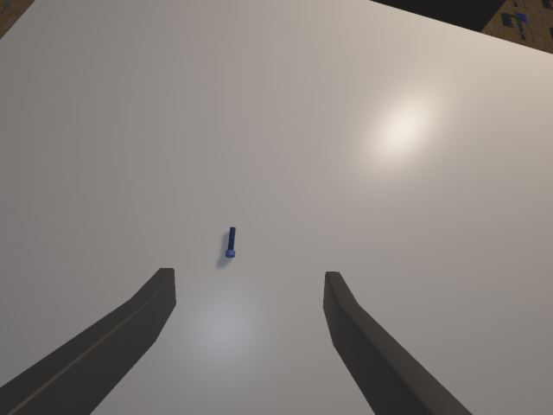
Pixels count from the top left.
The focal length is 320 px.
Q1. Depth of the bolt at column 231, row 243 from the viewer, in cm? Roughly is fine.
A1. 20 centimeters

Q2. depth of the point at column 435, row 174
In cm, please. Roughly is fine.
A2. 26 centimeters

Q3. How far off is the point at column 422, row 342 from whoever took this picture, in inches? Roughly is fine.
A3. 8 inches

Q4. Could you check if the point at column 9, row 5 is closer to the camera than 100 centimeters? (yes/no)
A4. No

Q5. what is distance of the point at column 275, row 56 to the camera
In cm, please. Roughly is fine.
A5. 29 centimeters

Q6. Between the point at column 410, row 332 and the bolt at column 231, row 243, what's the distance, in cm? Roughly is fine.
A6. 13 centimeters

